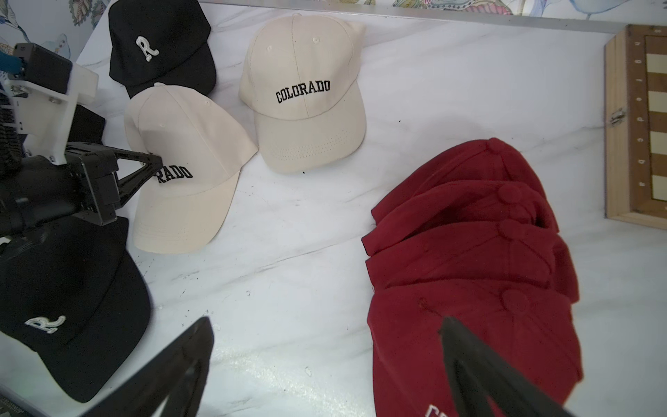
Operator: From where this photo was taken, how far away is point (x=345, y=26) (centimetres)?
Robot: 31.7 cm
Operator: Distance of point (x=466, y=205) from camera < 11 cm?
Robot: nope
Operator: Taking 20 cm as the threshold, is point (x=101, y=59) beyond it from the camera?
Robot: yep
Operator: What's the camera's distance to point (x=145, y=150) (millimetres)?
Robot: 310 mm
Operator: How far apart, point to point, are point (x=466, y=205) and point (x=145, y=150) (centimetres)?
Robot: 38.6 cm
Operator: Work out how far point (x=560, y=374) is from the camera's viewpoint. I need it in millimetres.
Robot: 171 mm
